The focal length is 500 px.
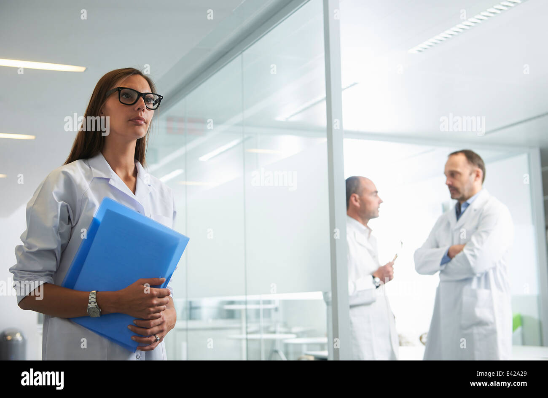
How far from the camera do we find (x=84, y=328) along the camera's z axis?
1193 millimetres

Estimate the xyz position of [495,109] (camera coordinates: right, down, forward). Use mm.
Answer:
(1703, -684, 3867)

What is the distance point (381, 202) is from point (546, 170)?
1.73m

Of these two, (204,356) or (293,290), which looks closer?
(293,290)

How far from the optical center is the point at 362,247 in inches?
102

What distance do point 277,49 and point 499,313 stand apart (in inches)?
75.1

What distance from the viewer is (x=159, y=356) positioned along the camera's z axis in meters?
1.30

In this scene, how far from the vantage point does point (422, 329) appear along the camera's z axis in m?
3.21

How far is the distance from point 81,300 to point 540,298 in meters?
3.80

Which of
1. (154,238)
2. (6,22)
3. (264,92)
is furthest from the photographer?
(264,92)

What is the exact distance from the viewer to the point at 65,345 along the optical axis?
3.89 feet

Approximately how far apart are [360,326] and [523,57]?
2285mm

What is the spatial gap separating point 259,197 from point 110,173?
4.93 ft

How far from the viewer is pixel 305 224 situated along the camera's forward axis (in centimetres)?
248

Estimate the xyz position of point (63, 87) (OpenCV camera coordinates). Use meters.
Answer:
(-1.08, -0.57, 2.58)

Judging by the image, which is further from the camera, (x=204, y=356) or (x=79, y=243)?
(x=204, y=356)

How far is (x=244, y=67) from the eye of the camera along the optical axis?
2941mm

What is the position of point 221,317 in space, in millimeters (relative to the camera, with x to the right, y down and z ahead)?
(-319, 714, 3035)

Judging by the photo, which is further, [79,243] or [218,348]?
[218,348]

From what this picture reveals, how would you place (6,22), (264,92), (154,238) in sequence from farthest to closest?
(264,92) → (6,22) → (154,238)

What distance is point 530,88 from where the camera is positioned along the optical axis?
3.66 metres

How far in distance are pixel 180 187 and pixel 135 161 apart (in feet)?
6.83

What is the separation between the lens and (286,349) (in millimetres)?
2650
